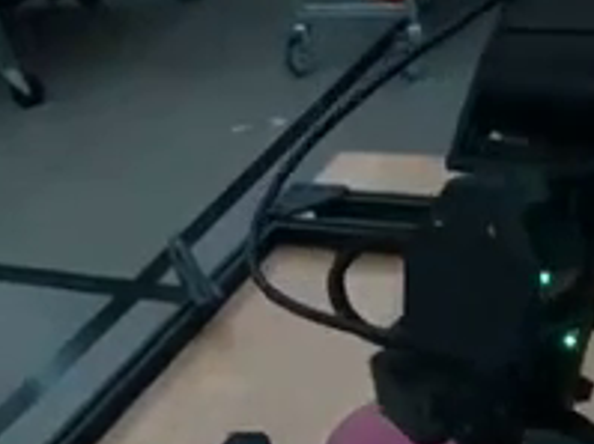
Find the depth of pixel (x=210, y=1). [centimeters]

438.6 cm

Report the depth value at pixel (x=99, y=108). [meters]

3.504 m

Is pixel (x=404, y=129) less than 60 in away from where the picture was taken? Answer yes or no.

no

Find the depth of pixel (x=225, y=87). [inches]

135.5 in

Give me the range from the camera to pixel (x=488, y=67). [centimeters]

44.1 cm

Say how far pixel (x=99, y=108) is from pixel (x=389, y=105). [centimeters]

108.8 cm

